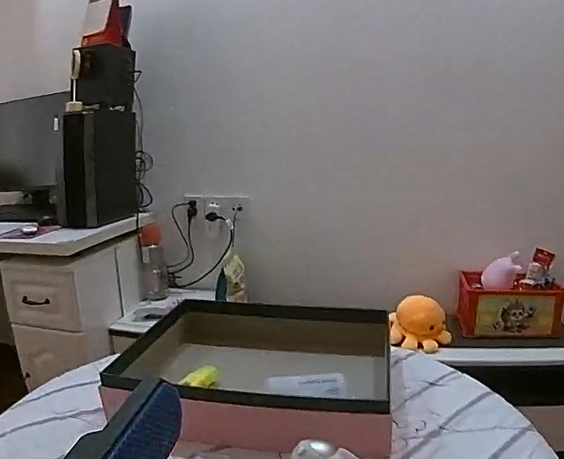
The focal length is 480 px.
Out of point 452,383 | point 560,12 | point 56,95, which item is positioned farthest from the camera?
point 56,95

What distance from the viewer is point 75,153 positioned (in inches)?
55.25

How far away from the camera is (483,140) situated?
1468mm

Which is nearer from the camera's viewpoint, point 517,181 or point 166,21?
point 517,181

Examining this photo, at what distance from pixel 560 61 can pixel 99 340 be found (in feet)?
5.784

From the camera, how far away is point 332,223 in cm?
161.8

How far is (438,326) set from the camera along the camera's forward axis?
4.321 ft

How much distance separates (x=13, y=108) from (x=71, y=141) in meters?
0.535

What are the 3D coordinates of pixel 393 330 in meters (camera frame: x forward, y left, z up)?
(1.356, -0.322, -0.298)

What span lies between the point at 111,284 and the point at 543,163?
58.25 inches

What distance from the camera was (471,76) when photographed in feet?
4.740

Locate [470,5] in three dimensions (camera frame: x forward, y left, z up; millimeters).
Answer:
(1404, -605, 771)

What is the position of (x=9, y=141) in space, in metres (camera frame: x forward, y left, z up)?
(1.674, 1.109, 0.350)

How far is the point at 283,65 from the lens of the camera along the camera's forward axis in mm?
1571

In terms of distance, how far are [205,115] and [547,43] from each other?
1.218 meters

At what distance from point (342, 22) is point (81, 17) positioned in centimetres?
106.9

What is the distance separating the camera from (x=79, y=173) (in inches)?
55.76

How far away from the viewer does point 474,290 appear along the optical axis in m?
1.345

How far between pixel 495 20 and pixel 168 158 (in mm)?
1245

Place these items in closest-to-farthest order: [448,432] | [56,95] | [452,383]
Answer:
[448,432] < [452,383] < [56,95]

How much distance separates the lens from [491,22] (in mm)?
1398

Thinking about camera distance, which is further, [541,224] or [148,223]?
[148,223]
